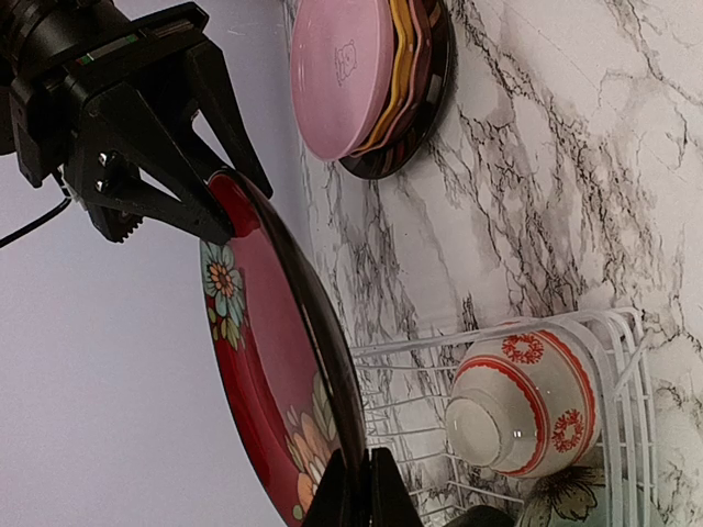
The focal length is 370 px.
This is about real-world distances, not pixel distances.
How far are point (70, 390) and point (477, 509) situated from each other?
56.2 cm

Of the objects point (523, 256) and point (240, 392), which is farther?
point (523, 256)

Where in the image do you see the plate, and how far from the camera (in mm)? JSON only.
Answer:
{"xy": [258, 363], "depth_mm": 169}

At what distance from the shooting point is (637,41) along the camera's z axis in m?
0.14

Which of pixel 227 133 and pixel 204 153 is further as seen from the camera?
pixel 204 153

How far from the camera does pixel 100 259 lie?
1.495ft

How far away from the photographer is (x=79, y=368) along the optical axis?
1.422 feet

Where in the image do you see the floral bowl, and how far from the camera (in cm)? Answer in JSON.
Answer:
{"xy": [527, 396], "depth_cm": 17.8}

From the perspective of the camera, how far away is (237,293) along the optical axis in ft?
0.56

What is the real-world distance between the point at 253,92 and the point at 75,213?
0.35 meters

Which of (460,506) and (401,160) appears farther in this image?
(460,506)

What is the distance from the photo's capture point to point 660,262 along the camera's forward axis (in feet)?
0.52

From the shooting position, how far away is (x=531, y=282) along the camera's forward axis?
0.798 ft

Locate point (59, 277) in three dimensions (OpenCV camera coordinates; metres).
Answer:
(-0.439, 0.009, 0.423)

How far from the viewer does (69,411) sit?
16.51 inches

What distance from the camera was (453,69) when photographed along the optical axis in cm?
26.8

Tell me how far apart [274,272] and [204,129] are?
387 mm

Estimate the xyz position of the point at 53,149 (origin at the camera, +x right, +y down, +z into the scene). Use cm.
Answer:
(-12.8, -5.1, 11.3)

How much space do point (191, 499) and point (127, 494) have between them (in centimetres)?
11.0
